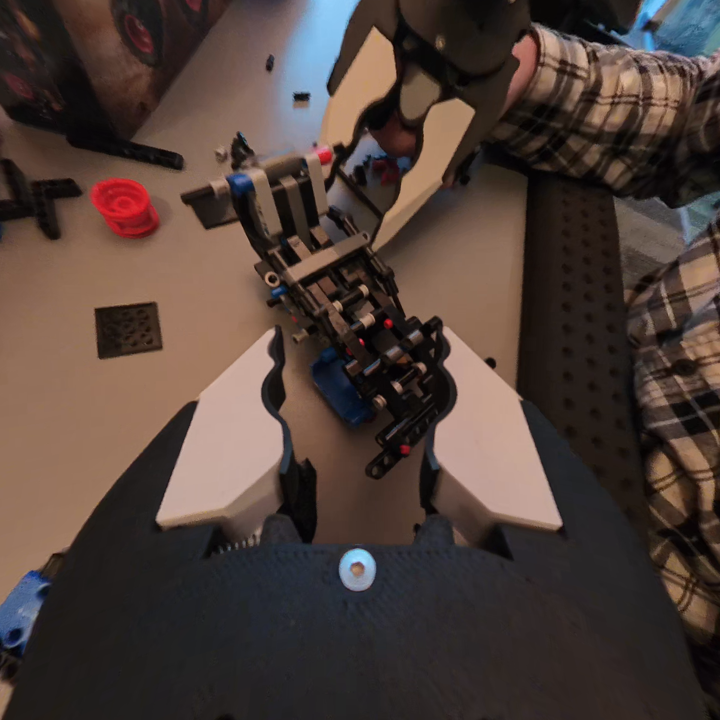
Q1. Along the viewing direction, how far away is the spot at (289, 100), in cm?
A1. 28

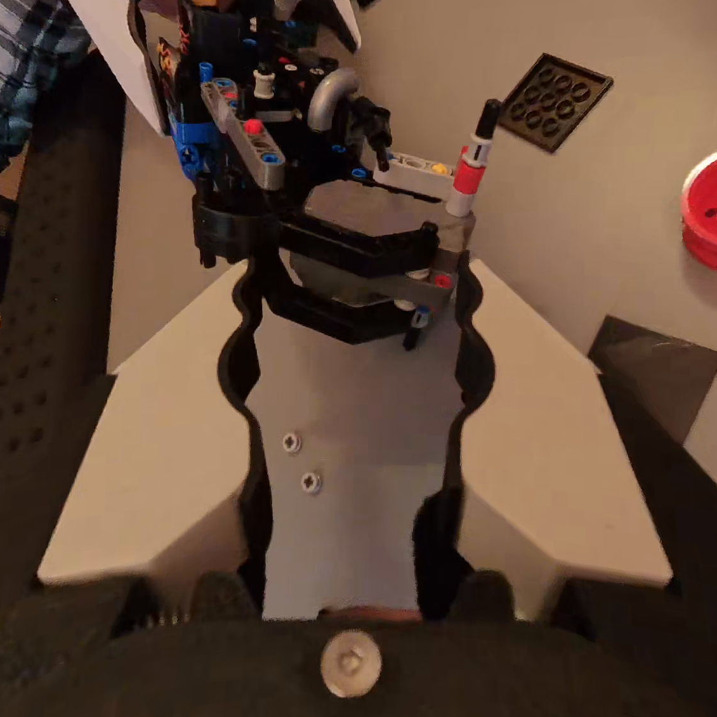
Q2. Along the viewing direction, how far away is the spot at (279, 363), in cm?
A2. 23

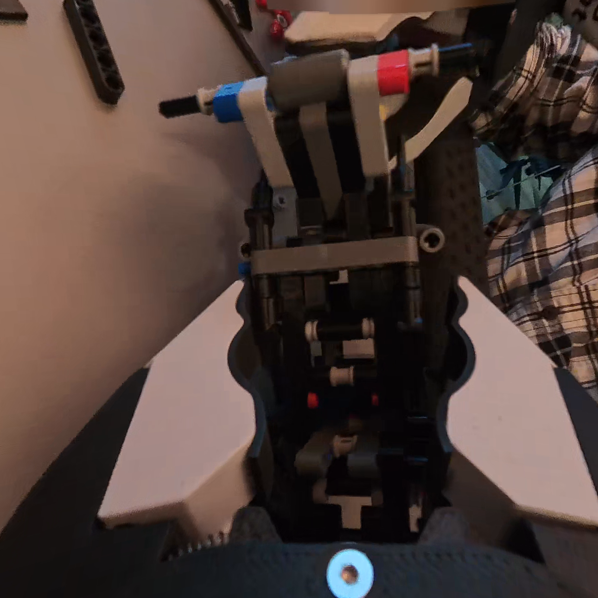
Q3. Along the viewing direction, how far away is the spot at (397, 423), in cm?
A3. 12

